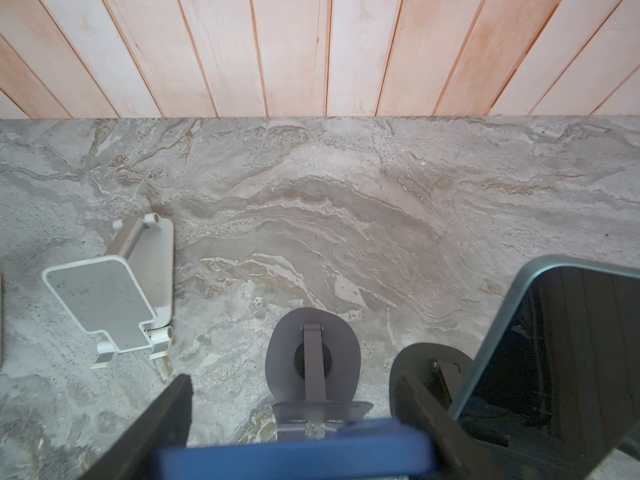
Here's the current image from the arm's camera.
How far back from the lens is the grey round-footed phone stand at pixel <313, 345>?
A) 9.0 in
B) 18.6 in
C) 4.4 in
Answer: A
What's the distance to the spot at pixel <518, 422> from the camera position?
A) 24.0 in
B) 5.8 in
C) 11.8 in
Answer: B
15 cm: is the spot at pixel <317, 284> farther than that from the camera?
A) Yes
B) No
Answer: A
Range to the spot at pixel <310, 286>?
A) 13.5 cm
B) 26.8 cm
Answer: B
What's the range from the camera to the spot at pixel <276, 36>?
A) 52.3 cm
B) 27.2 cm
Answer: B
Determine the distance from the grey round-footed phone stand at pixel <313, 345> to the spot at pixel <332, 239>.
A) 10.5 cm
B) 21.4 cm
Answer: A
